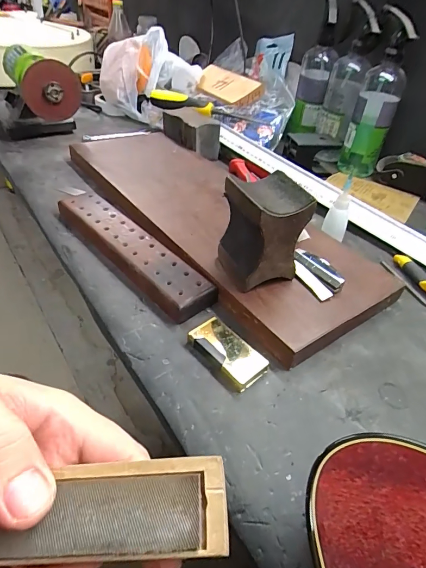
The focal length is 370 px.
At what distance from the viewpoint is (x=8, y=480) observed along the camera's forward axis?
0.430 feet

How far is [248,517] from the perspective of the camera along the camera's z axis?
0.234 metres

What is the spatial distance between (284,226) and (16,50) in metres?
0.627

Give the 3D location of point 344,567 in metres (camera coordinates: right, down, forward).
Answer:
(0.047, 0.101, 0.130)

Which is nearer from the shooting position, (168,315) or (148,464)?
(148,464)

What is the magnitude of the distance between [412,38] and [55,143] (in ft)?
1.947

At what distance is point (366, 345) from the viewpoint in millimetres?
348

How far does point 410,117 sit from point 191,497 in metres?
0.656

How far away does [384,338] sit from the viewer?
359 millimetres

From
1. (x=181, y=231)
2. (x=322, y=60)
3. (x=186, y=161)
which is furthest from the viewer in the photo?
(x=322, y=60)

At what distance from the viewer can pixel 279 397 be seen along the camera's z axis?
300 millimetres

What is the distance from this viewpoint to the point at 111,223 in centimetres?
43.5

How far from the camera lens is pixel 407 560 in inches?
4.96

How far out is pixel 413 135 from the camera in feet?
1.968

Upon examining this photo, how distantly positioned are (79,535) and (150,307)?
0.803 ft

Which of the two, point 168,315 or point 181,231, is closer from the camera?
point 168,315

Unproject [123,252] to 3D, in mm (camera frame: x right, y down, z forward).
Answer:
(-97, -34, 395)

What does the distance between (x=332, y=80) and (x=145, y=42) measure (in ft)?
1.238

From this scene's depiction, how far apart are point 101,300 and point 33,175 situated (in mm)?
309

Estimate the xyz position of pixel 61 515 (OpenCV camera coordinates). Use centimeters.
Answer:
(-5.7, 8.7, 13.7)

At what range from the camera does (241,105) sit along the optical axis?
702 millimetres

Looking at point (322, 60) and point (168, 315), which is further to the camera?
point (322, 60)

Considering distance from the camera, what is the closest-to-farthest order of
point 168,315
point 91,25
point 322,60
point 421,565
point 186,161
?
point 421,565 → point 168,315 → point 186,161 → point 322,60 → point 91,25
